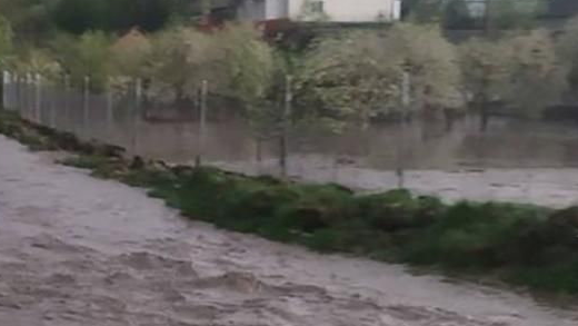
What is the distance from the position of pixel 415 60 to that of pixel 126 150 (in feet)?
42.0

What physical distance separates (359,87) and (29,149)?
1026 centimetres

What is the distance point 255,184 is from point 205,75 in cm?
2506

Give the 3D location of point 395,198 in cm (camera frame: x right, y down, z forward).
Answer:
(138, 47, 1652)

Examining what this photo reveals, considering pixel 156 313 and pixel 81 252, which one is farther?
pixel 81 252

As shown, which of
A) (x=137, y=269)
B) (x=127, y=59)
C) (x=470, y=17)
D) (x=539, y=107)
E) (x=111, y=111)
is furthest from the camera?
(x=470, y=17)

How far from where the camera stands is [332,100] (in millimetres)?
28418

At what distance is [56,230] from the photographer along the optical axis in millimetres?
17698

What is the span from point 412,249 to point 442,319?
3.35 metres

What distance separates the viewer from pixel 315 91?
93.7 feet

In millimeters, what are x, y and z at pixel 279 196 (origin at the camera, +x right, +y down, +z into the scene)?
(-136, 474, 17864)

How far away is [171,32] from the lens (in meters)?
52.1

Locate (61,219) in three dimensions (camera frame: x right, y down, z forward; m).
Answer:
(-3.48, 0.86, 19.02)

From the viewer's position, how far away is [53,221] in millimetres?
18750

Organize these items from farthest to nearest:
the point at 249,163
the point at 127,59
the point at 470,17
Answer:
the point at 470,17
the point at 127,59
the point at 249,163

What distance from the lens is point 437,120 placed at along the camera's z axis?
1513 inches

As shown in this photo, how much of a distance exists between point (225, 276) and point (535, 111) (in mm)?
29200

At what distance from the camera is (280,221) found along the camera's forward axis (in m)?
17.1

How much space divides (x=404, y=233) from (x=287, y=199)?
264 cm

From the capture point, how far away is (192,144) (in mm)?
32573

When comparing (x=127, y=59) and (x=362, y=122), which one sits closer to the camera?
(x=362, y=122)

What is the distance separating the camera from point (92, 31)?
68.7 meters
